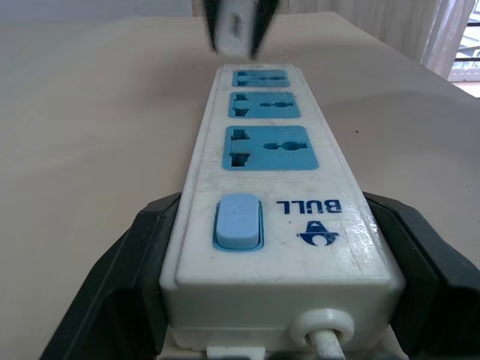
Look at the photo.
Input: Grasp planning: width of the blue switch at x=238, y=217? (in cm)
Output: It measures about 1.1 cm.
Input: Give me the range from the camera to the blue switch at x=238, y=217. (in cm)
Output: Close to 7.7 cm.
